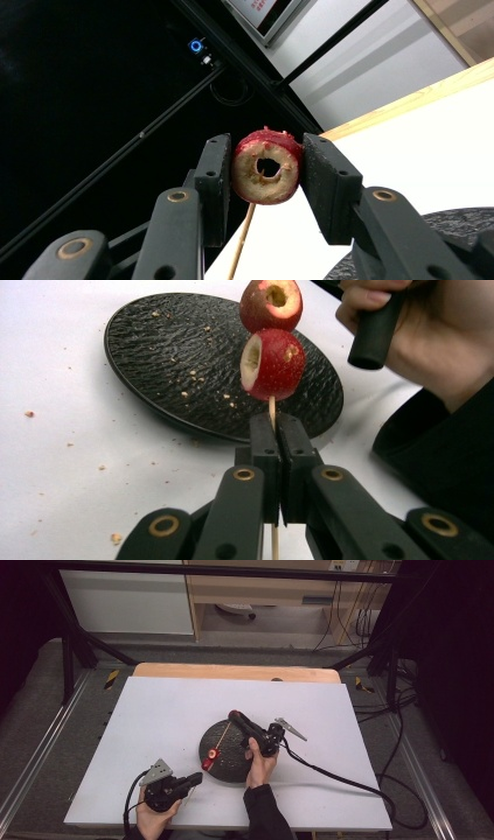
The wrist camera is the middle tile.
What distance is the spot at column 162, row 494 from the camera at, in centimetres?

14.1cm

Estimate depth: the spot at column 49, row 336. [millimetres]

197mm

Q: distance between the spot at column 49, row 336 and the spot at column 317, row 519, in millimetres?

235mm

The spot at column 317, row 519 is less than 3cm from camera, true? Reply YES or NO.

NO

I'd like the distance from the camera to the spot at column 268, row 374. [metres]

0.091m

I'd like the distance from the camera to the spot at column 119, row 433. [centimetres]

15.8cm

